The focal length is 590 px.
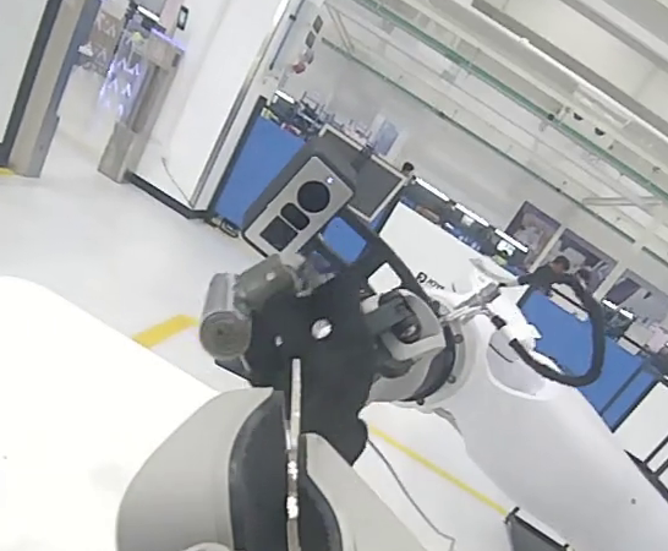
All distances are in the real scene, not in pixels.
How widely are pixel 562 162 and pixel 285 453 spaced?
259.37 inches

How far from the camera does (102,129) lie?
15.151 ft

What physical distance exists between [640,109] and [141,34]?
4.42 m

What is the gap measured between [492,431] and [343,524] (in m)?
0.30

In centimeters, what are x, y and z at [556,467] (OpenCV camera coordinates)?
(14.7, 12.3, 37.6)

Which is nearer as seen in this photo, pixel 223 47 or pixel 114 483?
pixel 114 483

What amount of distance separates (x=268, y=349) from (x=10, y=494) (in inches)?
12.50

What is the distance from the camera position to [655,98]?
5.99m

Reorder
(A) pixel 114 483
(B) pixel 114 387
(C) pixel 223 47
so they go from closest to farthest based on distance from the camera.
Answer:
(A) pixel 114 483
(B) pixel 114 387
(C) pixel 223 47

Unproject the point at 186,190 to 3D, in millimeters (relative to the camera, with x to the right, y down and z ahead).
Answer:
(-1087, -619, 4530)

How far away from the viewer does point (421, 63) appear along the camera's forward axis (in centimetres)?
634.1

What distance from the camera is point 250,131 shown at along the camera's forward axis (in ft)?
15.23

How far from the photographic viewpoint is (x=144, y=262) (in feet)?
11.16

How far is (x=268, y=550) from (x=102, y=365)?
24.78 inches

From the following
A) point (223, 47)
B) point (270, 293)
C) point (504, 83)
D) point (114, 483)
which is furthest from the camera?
point (504, 83)

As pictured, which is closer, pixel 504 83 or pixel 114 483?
pixel 114 483

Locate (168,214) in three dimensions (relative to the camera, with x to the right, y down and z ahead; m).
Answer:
(-1.216, -0.444, 4.462)

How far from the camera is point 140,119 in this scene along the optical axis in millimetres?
4403

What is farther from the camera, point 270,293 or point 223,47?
point 223,47

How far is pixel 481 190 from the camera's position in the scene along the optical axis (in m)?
6.42

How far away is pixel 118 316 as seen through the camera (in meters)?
2.65

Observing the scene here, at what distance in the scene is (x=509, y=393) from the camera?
1.203 ft

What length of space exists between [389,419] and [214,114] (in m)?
2.48
